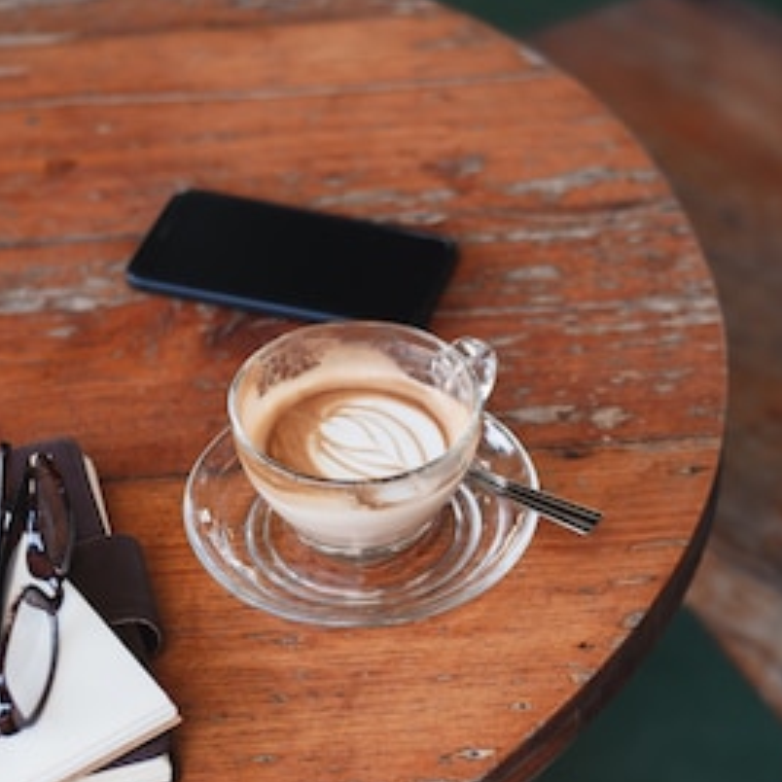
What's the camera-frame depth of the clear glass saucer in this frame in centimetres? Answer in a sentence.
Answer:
From the viewpoint of this photo, the clear glass saucer is 111.2 cm away.
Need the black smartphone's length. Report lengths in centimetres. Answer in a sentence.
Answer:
Measured end to end, the black smartphone is approximately 14.0 cm.
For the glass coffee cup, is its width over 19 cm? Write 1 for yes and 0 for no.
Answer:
0
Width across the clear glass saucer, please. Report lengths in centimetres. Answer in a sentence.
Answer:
The width across the clear glass saucer works out to 13.5 cm.
